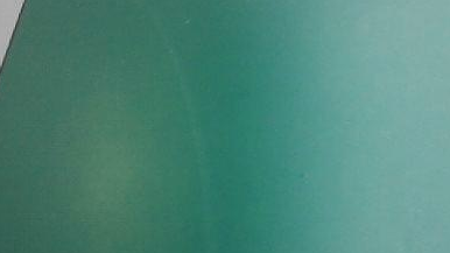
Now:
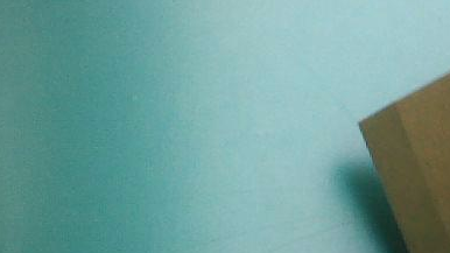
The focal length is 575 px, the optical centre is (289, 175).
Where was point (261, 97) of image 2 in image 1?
[409, 179]
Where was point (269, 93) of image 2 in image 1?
[417, 176]
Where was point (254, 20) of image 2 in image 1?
[407, 112]
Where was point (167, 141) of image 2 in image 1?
[326, 211]
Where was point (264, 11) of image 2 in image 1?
[416, 104]
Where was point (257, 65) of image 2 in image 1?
[407, 151]
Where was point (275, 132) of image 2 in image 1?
[420, 210]
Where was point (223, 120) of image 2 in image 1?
[374, 197]
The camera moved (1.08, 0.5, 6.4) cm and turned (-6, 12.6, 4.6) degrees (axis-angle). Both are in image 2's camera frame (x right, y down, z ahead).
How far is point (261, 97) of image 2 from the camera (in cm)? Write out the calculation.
In image 1: (409, 179)
Lens distortion: small
Corrected for the turn = (409, 179) rotated by (6, -12.6, -4.6) degrees = (279, 115)
Shift in x = 279 - 261 = 18 px
Pixels from centre = 279 - 289 = -10 px
Depth = (focal length · move right - pixels from centre · move ahead) / shift = (575 · 1.08 - (-10) · 6.4) / 18 = (621 - (-64)) / 18 = 685 / 18 = 38.1 cm
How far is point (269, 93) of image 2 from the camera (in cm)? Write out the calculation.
In image 1: (417, 176)
Lens distortion: small
Corrected for the turn = (417, 176) rotated by (6, -12.6, -4.6) degrees = (286, 111)
Shift in y = 111 - 93 = 18 px
Pixels from centre = 111 - 175 = -64 px
Depth = (focal length · move down - pixels from centre · move ahead) / shift = (575 · 0.5 - (-64) · 6.4) / 18 = (287.5 - (-409.6)) / 18 = 697.1 / 18 = 38.7 cm
